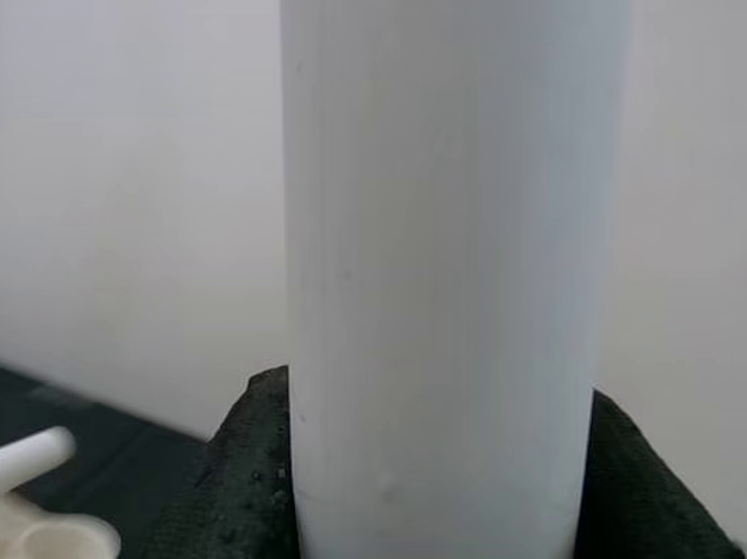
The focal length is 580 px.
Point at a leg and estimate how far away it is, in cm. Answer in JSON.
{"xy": [446, 351], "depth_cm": 5.5}
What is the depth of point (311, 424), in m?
0.061
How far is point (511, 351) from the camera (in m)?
0.056
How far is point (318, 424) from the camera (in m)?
0.061
